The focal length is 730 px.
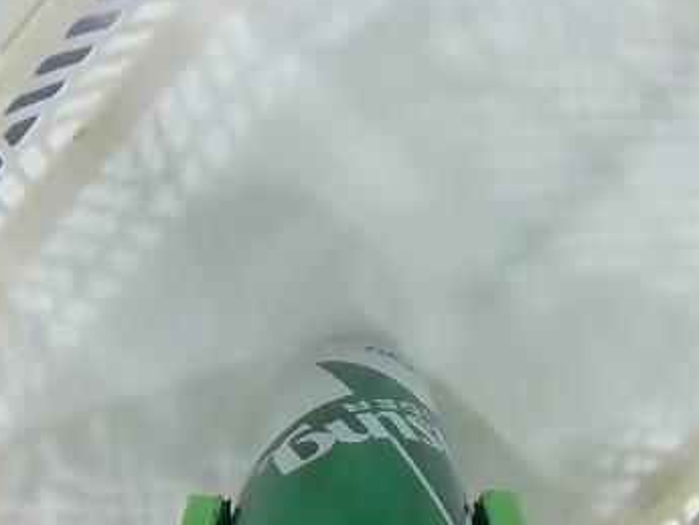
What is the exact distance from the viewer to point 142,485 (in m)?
0.237

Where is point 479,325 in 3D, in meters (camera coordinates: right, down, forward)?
(0.042, 0.020, 0.234)

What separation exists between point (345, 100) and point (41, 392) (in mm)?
139

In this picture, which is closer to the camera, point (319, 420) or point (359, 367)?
point (319, 420)

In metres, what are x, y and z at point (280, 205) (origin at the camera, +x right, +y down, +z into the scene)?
(-0.021, -0.018, 0.227)

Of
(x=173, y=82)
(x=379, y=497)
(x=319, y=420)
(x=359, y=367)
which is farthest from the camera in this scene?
(x=173, y=82)

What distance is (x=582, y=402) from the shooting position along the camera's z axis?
0.238 m

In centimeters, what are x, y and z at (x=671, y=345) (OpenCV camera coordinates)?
(11.1, 2.7, 23.6)

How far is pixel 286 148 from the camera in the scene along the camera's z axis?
0.224 m

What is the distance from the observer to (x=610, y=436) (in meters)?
0.239

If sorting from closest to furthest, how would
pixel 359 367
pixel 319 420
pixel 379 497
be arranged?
pixel 379 497 → pixel 319 420 → pixel 359 367

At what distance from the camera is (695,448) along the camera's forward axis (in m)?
0.241

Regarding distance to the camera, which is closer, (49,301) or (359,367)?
(359,367)

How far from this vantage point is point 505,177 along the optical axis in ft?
0.747

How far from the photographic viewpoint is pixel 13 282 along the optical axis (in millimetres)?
225

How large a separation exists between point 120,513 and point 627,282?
191 millimetres

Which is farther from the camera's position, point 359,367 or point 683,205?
point 683,205

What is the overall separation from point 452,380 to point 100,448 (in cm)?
12.1

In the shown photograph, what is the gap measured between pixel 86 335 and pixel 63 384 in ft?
0.063

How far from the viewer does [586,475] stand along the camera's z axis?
0.791 ft

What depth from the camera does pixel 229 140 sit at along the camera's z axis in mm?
223

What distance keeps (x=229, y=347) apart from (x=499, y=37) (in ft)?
0.429

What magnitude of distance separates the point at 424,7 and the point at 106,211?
119 mm
